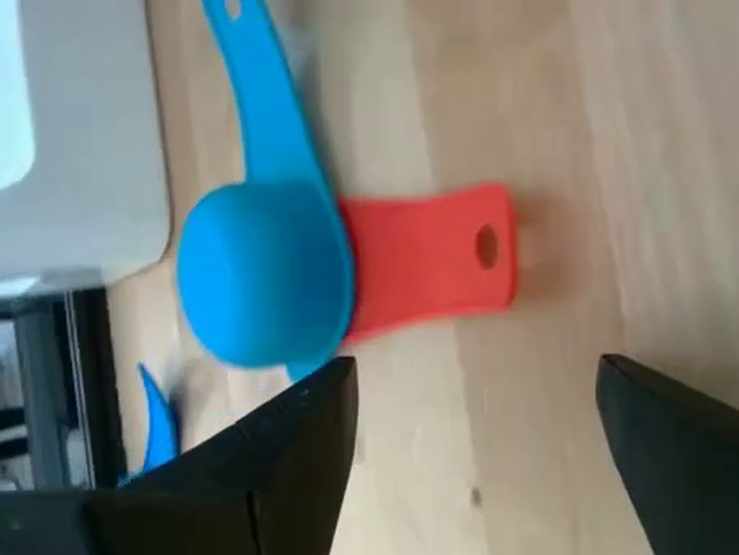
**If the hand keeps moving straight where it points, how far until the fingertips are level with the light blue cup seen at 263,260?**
0.047 m.

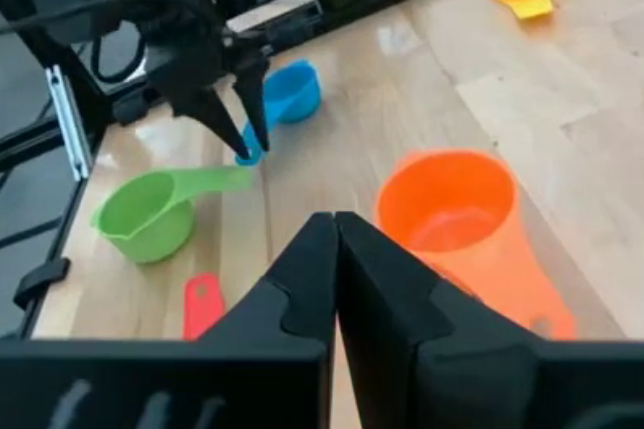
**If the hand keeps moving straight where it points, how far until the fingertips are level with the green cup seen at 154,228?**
0.279 m.

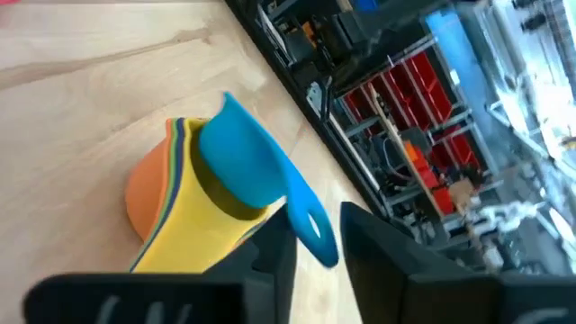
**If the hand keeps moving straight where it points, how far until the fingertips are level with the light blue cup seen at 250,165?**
0.032 m.

